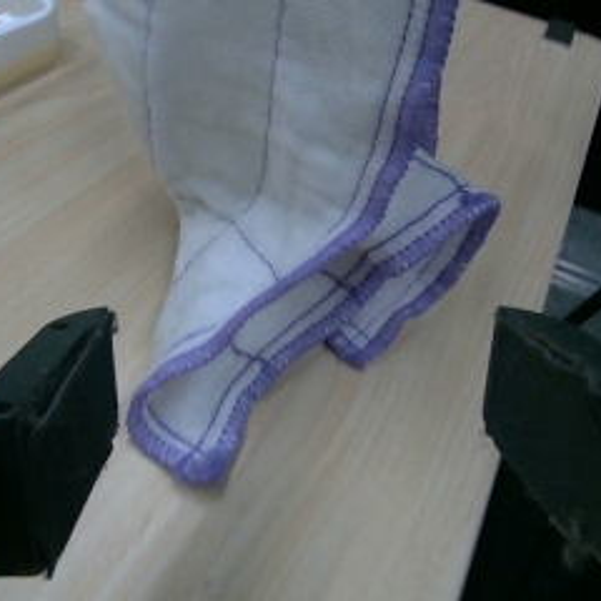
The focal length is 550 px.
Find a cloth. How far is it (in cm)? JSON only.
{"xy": [279, 91], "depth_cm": 15.4}
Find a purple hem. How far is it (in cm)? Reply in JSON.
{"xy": [209, 469], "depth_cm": 15.3}
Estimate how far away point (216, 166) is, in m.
0.181
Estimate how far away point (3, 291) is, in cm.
19.1
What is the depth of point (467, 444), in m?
0.175
